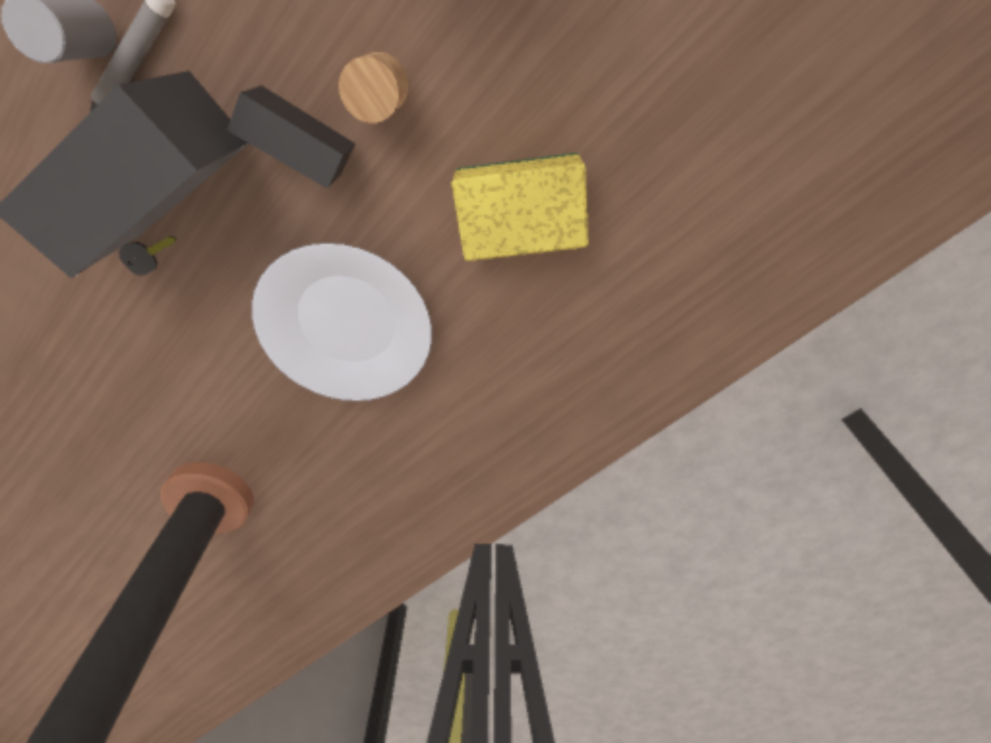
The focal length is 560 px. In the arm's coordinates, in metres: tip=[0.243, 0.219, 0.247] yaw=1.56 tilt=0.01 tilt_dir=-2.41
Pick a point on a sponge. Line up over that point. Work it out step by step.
Sponge: pixel (521, 206)
Going straight down, the gripper lands at: (501, 209)
Error right in the picture ≈ 0.014 m
Error up in the picture ≈ 0.003 m
Picture right, in the arm's axes = (cos(yaw), sin(yaw)) = (cos(1.56), sin(1.56)) = (0.011, 1.000)
Picture up, in the arm's axes = (-sin(yaw), cos(yaw)) = (-1.000, 0.011)
Move = error right × picture right + error up × picture up = 0.014 × (0.011, 1.000) + 0.003 × (-1.000, 0.011) = (-0.003, 0.014) m
Target = tip + move = (0.243, 0.219) + (-0.003, 0.014) = (0.240, 0.233) m
Distance to move = √((-0.003)² + 0.014²) = 0.014 m
Lined up already (within 0.02 m)? 0.014 < 0.02, so yes
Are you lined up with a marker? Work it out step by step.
Marker: pixel (132, 47)
Going straight down, the gripper lands at: (501, 209)
Error right in the picture ≈ -0.242 m
Error up in the picture ≈ 0.094 m
Picture right, in the arm's axes = (cos(yaw), sin(yaw)) = (cos(1.56), sin(1.56)) = (0.011, 1.000)
Picture up, in the arm's axes = (-sin(yaw), cos(yaw)) = (-1.000, 0.011)
Move = error right × picture right + error up × picture up = -0.242 × (0.011, 1.000) + 0.094 × (-1.000, 0.011) = (-0.097, -0.241) m
Target = tip + move = (0.243, 0.219) + (-0.097, -0.241) = (0.146, -0.022) m
Distance to move = √((-0.097)² + (-0.241)²) = 0.260 m
Lined up (within 0.02 m)? 0.260 ≥ 0.02, so no
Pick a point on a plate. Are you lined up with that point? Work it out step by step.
Plate: pixel (341, 322)
Going straight down, the gripper lands at: (501, 209)
Error right in the picture ≈ -0.137 m
Error up in the picture ≈ -0.110 m
Picture right, in the arm's axes = (cos(yaw), sin(yaw)) = (cos(1.56), sin(1.56)) = (0.011, 1.000)
Picture up, in the arm's axes = (-sin(yaw), cos(yaw)) = (-1.000, 0.011)
Move = error right × picture right + error up × picture up = -0.137 × (0.011, 1.000) + (-0.110) × (-1.000, 0.011) = (0.108, -0.138) m
Target = tip + move = (0.243, 0.219) + (0.108, -0.138) = (0.351, 0.081) m
Distance to move = √(0.108² + (-0.138)²) = 0.175 m
Lined up (within 0.02 m)? 0.175 ≥ 0.02, so no
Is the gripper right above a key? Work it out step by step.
Key: pixel (142, 256)
Going straight down, the gripper lands at: (501, 209)
Error right in the picture ≈ -0.291 m
Error up in the picture ≈ -0.053 m
Picture right, in the arm's axes = (cos(yaw), sin(yaw)) = (cos(1.56), sin(1.56)) = (0.011, 1.000)
Picture up, in the arm's axes = (-sin(yaw), cos(yaw)) = (-1.000, 0.011)
Move = error right × picture right + error up × picture up = -0.291 × (0.011, 1.000) + (-0.053) × (-1.000, 0.011) = (0.050, -0.292) m
Target = tip + move = (0.243, 0.219) + (0.050, -0.292) = (0.293, -0.073) m
Distance to move = √(0.050² + (-0.292)²) = 0.296 m
Lined up (within 0.02 m)? 0.296 ≥ 0.02, so no
